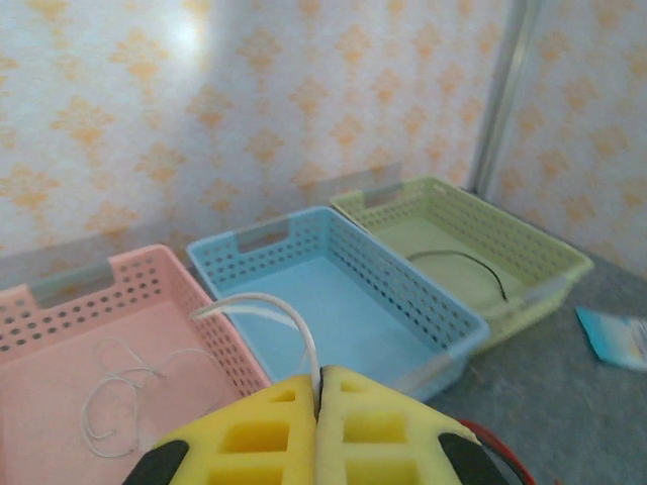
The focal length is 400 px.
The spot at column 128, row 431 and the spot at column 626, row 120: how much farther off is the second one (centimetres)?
24.9

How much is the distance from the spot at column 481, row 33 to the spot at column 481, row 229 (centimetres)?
34.7

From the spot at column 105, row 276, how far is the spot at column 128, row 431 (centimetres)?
17.6

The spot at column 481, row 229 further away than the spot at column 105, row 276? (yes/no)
yes

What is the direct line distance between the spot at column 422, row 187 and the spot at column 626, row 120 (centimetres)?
32.4

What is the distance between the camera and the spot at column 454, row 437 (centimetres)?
6.2

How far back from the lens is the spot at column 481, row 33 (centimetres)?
67.7

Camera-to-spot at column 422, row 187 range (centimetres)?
68.0

